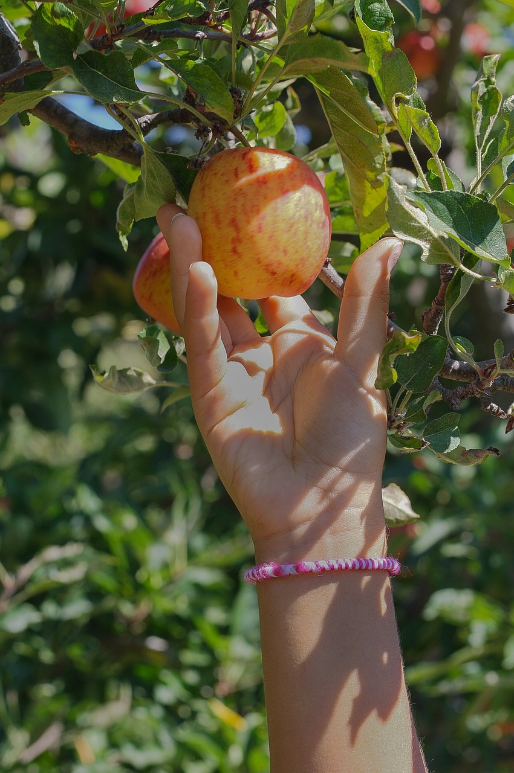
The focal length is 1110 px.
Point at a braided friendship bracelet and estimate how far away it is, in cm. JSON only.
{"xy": [320, 567], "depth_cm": 44.3}
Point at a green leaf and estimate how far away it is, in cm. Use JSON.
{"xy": [361, 170], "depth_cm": 45.7}
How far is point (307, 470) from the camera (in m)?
0.455
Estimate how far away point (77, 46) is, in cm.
42.0
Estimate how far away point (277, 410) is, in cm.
47.7
